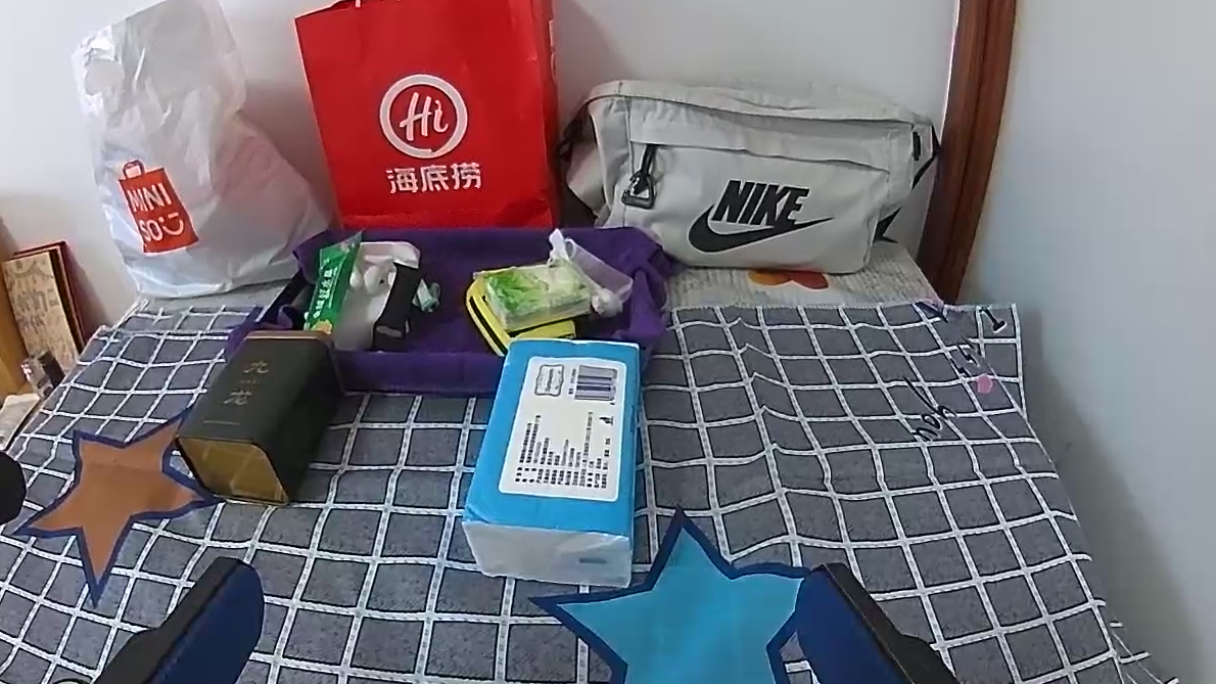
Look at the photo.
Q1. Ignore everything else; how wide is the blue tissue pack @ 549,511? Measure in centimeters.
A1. about 8.9 cm

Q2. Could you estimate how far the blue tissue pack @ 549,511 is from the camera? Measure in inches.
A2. about 12.8 in

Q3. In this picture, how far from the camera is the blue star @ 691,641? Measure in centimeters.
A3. about 31.1 cm

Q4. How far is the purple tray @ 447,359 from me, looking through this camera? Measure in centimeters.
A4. about 46.1 cm

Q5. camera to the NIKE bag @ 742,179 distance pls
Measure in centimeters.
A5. about 54.5 cm

